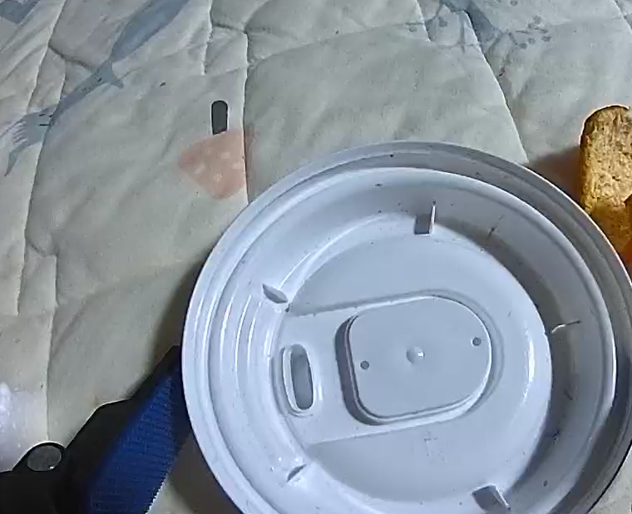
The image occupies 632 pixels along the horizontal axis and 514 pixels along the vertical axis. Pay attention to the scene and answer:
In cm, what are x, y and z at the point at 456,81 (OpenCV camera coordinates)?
(4.2, -5.4, 14.6)

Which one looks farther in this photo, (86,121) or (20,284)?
(86,121)

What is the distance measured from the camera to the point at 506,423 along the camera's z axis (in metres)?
0.11

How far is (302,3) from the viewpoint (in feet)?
0.55

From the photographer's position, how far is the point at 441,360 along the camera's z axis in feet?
0.37

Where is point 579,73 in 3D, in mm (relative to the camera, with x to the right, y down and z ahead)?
(84, -59, 141)

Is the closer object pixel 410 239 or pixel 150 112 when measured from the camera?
pixel 410 239

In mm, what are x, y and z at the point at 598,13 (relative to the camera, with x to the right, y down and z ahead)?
(101, -89, 151)

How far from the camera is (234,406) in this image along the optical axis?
103 mm

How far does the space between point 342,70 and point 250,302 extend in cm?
8.1

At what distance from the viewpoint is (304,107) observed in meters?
0.15

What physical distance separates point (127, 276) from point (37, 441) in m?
0.05

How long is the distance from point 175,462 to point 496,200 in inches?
3.91

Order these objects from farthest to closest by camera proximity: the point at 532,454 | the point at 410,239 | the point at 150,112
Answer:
the point at 150,112, the point at 410,239, the point at 532,454

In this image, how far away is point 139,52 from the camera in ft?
0.56

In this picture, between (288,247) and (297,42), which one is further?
(297,42)

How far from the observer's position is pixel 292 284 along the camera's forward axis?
0.12 m

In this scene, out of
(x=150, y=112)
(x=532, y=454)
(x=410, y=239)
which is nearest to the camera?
(x=532, y=454)

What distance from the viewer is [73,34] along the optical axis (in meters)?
0.18

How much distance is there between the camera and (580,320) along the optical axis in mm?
105

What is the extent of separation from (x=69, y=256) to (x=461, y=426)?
0.379ft

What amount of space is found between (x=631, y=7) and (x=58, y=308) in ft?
0.73

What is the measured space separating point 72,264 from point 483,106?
0.13 metres
